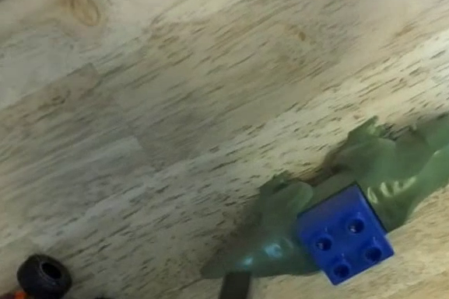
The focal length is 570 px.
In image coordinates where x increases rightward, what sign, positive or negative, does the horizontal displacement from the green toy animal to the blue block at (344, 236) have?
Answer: Negative.
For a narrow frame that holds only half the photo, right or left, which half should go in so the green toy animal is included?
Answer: Right.
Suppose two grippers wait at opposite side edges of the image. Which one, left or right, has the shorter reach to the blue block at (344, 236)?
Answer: Right.
